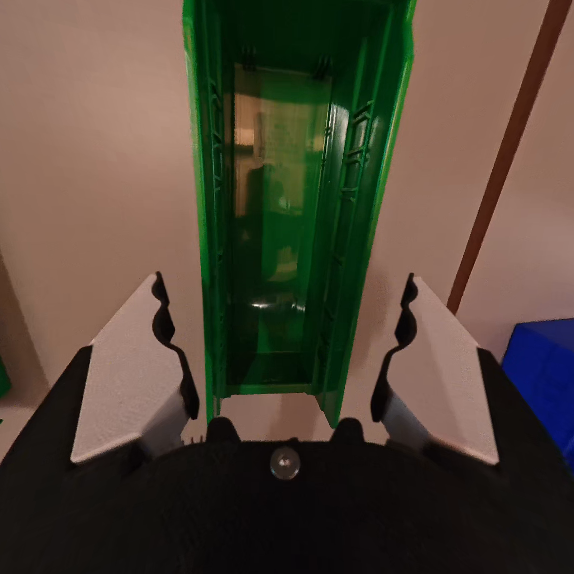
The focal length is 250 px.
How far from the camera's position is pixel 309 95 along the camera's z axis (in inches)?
7.94

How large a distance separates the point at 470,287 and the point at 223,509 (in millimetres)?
342

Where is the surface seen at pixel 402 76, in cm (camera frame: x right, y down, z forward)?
(5.5, -10.1, 12.1)

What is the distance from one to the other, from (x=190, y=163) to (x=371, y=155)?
0.15m

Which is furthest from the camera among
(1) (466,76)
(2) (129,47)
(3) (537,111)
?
(3) (537,111)

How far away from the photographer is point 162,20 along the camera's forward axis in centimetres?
17.7

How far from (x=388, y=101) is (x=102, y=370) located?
6.73 inches

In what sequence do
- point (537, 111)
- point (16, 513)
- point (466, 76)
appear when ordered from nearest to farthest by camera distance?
point (16, 513), point (466, 76), point (537, 111)

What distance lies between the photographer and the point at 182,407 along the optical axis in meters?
0.07

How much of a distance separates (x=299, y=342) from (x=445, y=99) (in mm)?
265

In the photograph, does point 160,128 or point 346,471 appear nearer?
point 346,471

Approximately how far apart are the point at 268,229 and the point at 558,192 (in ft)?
1.00

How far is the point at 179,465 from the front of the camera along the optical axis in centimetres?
4.9

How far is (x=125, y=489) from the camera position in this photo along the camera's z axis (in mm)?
45

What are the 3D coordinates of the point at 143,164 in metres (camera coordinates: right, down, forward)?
(-0.120, -0.102, 0.209)

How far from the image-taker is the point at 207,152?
0.13 m

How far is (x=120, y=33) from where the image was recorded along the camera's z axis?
0.18 metres

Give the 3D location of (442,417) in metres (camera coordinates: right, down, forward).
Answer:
(0.038, 0.032, 0.062)

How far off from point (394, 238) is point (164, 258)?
0.23m

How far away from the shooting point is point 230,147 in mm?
193

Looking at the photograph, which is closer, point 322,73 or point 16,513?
point 16,513

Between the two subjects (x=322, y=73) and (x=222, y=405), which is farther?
(x=222, y=405)

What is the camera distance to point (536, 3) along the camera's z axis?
19.9cm
